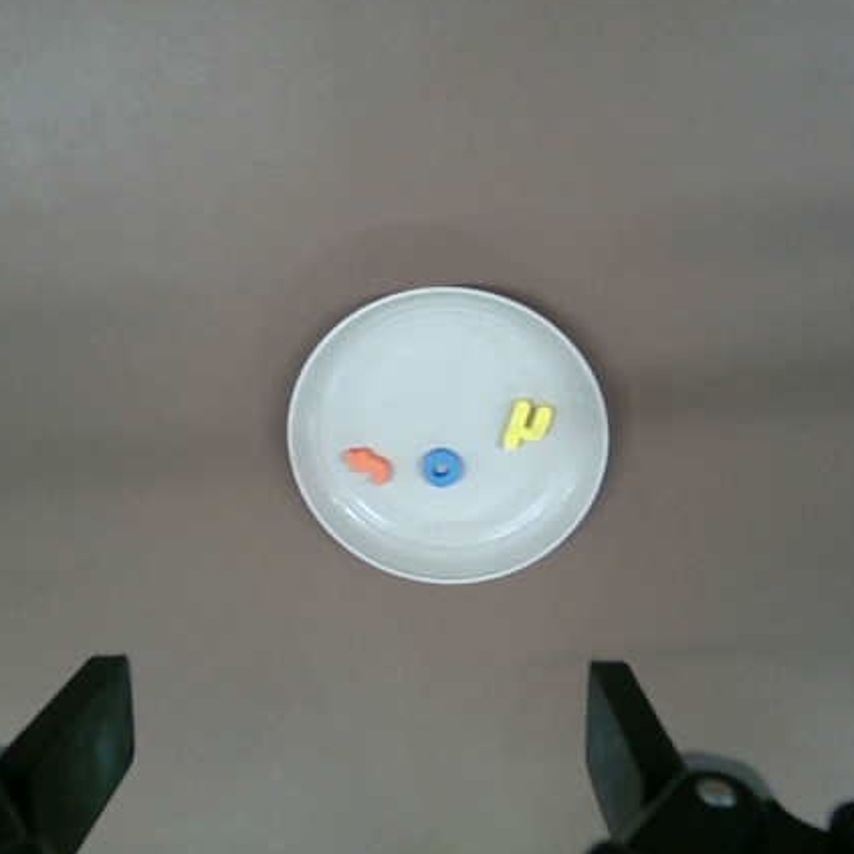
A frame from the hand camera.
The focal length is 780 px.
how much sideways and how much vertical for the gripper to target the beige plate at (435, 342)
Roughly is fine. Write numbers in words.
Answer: Two centimetres right, five centimetres up
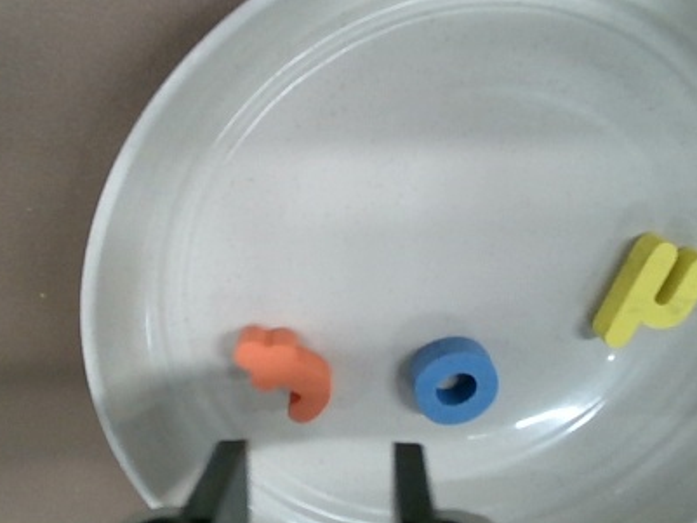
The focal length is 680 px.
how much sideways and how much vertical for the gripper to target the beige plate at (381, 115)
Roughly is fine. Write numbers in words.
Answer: One centimetre right, nine centimetres up
